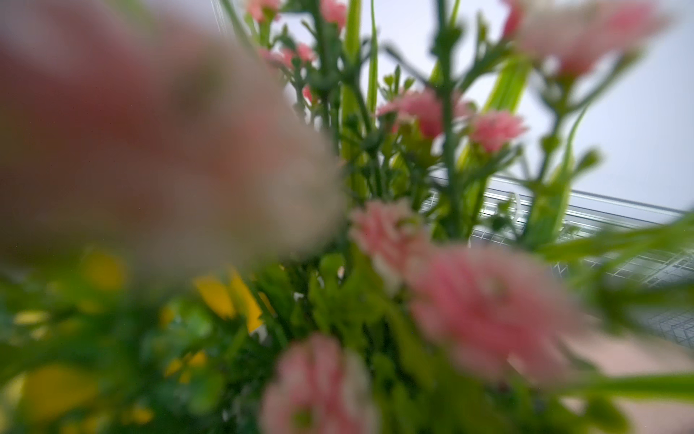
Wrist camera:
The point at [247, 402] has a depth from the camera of 2.7 inches.
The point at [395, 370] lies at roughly 2.8 inches from the camera.
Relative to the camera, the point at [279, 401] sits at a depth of 2.2 inches.
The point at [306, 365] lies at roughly 2.1 inches from the camera.
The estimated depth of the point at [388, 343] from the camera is 2.3 inches.
